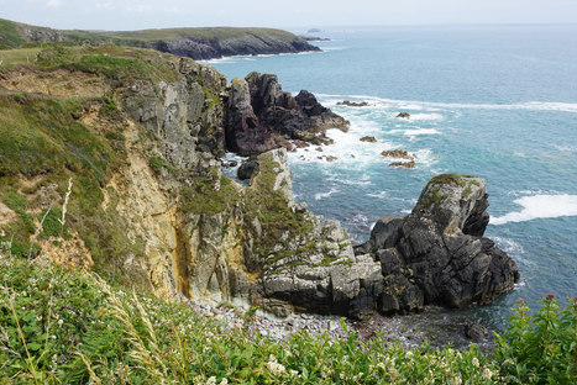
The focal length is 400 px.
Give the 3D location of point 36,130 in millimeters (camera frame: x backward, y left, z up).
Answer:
(-27006, 16645, 4071)

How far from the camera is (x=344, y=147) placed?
79.5 meters

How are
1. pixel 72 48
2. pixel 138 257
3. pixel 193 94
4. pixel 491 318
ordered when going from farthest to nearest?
pixel 193 94
pixel 72 48
pixel 491 318
pixel 138 257

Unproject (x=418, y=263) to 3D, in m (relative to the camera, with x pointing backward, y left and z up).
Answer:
(-38.56, -12.63, -6.96)

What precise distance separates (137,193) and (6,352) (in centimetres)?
2701

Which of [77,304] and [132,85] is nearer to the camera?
[77,304]

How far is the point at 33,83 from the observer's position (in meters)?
37.2

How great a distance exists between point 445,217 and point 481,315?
967 centimetres

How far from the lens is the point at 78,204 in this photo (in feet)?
80.3

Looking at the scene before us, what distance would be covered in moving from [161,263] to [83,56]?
27253mm

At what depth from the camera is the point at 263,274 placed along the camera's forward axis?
3549 centimetres

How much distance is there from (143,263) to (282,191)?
21.9 metres

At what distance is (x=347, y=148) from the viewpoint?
258ft

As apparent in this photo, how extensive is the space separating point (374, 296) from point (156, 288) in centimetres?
1955

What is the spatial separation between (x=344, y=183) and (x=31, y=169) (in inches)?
1802

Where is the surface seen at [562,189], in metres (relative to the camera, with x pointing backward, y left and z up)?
(-58.22, -40.04, 0.37)

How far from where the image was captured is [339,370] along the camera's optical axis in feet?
15.0

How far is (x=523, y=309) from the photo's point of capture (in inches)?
279

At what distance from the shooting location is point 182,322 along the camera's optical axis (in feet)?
20.8

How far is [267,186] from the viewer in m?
44.2

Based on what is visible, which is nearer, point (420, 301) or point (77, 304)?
point (77, 304)

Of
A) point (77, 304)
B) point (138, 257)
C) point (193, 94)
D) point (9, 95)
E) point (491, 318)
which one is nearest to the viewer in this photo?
point (77, 304)

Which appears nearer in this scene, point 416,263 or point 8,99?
point 8,99
